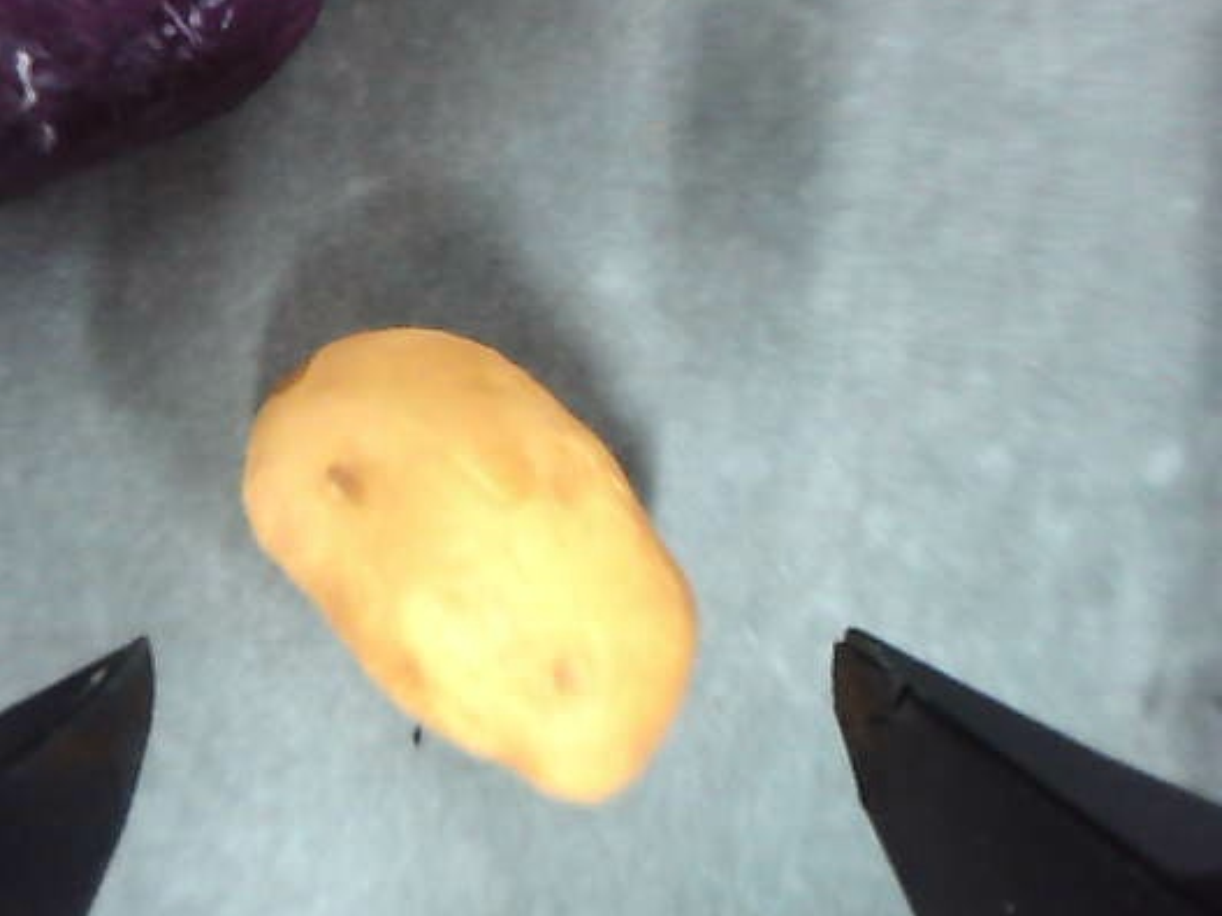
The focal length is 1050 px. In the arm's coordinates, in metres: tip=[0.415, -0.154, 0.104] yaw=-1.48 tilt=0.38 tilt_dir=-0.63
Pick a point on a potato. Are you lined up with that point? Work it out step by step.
Potato: at (471, 541)
Going straight down, the gripper lands at: (442, 612)
Offset right in the picture ≈ 0.004 m
Offset up in the picture ≈ 0.011 m
Picture right, in the arm's axes = (cos(yaw), sin(yaw)) = (cos(-1.48), sin(-1.48)) = (0.091, -0.996)
Picture up, in the arm's axes = (-sin(yaw), cos(yaw)) = (0.996, 0.091)
Move = offset right × picture right + offset up × picture up = 0.004 × (0.091, -0.996) + 0.011 × (0.996, 0.091) = (0.011, -0.003) m
Target = tip + move = (0.415, -0.154) + (0.011, -0.003) = (0.426, -0.157) m
Distance to move = √(0.011² + (-0.003)²) = 0.011 m
Lined up (within 0.02 m)? 0.011 < 0.02, so yes
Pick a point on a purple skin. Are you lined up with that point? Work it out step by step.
Purple skin: at (100, 24)
Going straight down, the gripper lands at: (442, 612)
Offset right in the picture ≈ -0.049 m
Offset up in the picture ≈ 0.090 m
Picture right, in the arm's axes = (cos(yaw), sin(yaw)) = (cos(-1.48), sin(-1.48)) = (0.091, -0.996)
Picture up, in the arm's axes = (-sin(yaw), cos(yaw)) = (0.996, 0.091)
Move = offset right × picture right + offset up × picture up = -0.049 × (0.091, -0.996) + 0.090 × (0.996, 0.091) = (0.085, 0.057) m
Target = tip + move = (0.415, -0.154) + (0.085, 0.057) = (0.500, -0.097) m
Distance to move = √(0.085² + 0.057²) = 0.102 m
Lined up (within 0.02 m)? 0.102 ≥ 0.02, so no
